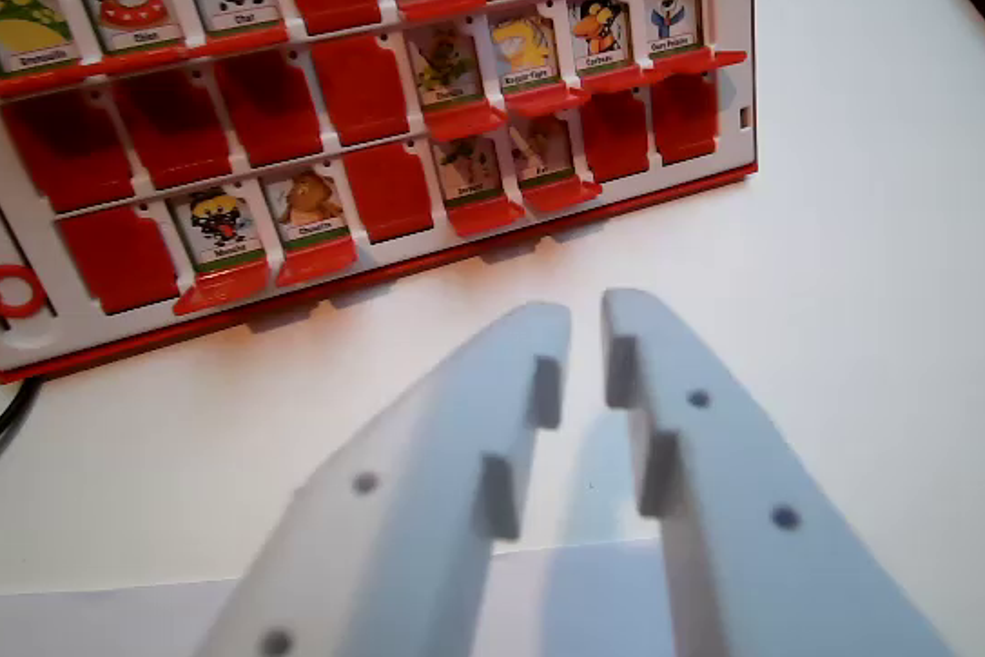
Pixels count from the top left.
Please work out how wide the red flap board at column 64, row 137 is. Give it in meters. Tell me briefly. Approximately 0.029 m.
